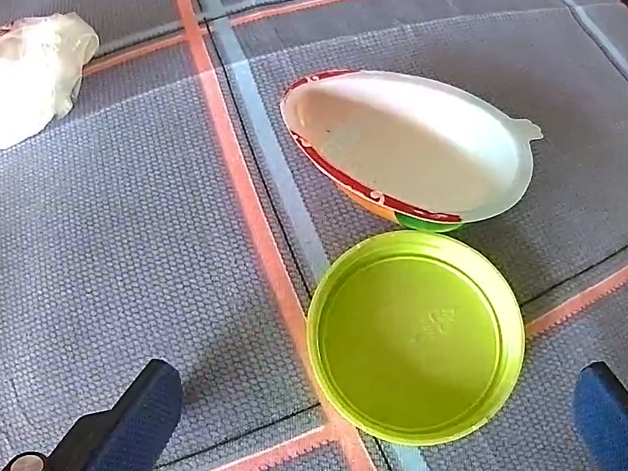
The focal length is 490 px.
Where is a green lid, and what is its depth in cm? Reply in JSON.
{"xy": [417, 337], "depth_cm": 12.7}
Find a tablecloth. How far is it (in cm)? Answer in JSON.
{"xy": [71, 274], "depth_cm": 12.3}
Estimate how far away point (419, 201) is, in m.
0.119
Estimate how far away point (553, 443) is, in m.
0.120
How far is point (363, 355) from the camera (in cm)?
12.3
